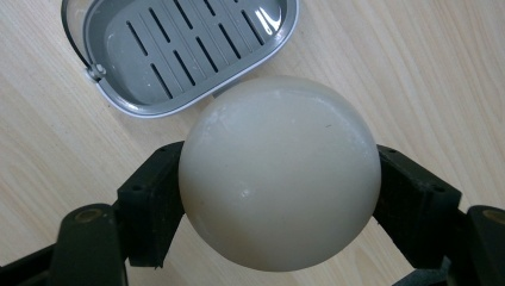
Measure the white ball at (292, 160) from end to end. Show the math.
Physical span ≈ 6.3 cm
Endpoints: (209, 244), (349, 104)
Span in the image = sqrt((349 - 209)^2 + (244 - 104)^2) = 198 px
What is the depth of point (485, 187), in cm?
24.8
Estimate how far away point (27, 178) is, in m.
0.199
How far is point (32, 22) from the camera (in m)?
0.177
